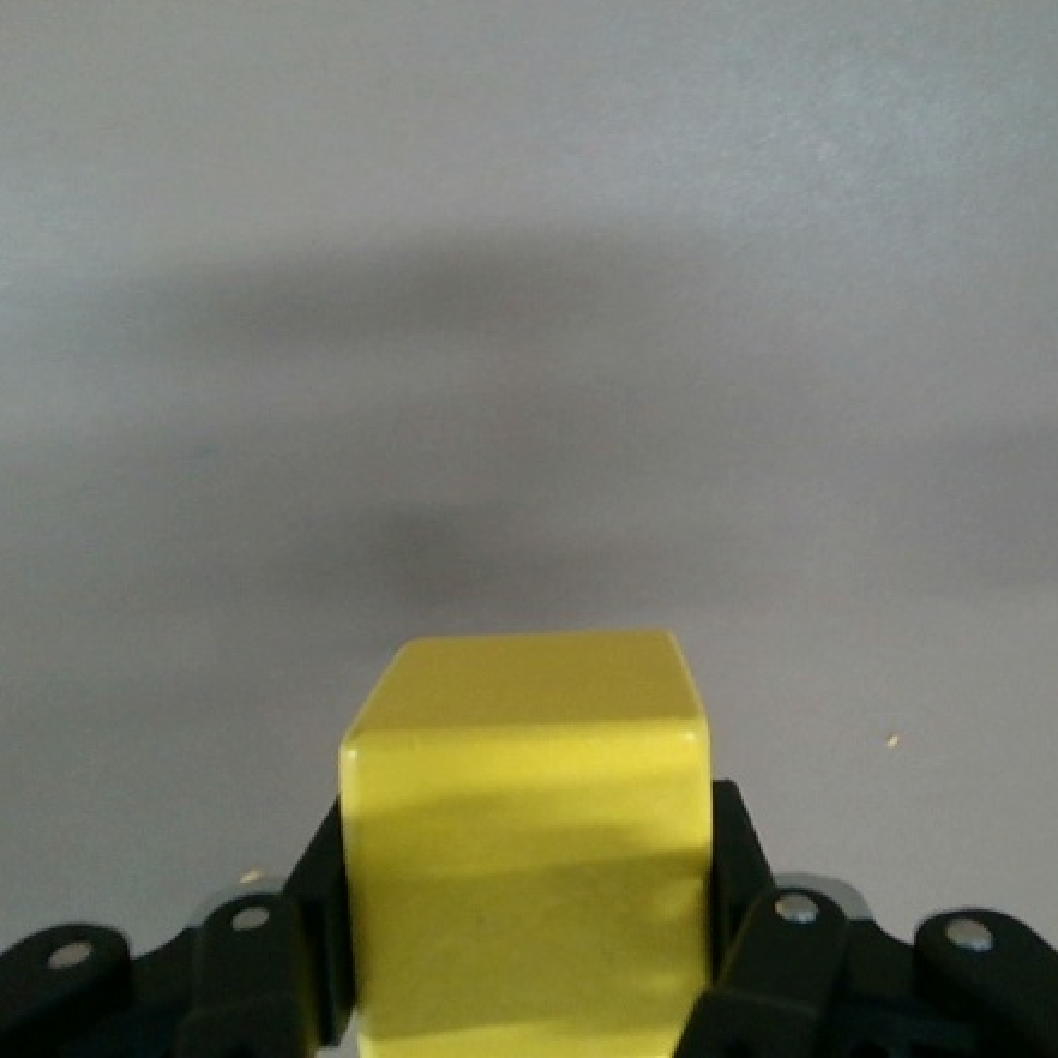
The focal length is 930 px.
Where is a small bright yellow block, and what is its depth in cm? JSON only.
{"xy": [526, 776], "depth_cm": 12.4}
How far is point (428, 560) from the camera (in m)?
0.319
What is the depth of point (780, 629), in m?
0.322
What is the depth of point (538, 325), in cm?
29.7
